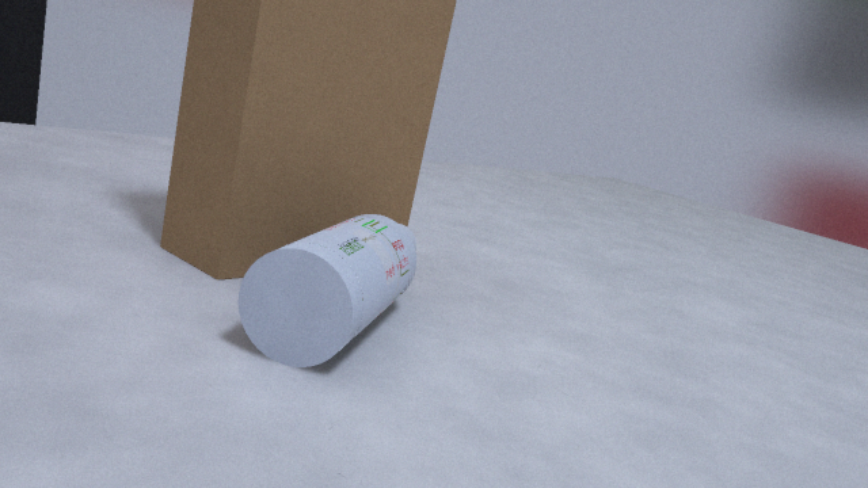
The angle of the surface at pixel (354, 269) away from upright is 47°.
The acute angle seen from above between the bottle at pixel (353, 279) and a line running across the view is 77°.
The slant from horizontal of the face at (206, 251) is 90°.
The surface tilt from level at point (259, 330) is 90°.
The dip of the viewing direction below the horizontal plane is 13°.
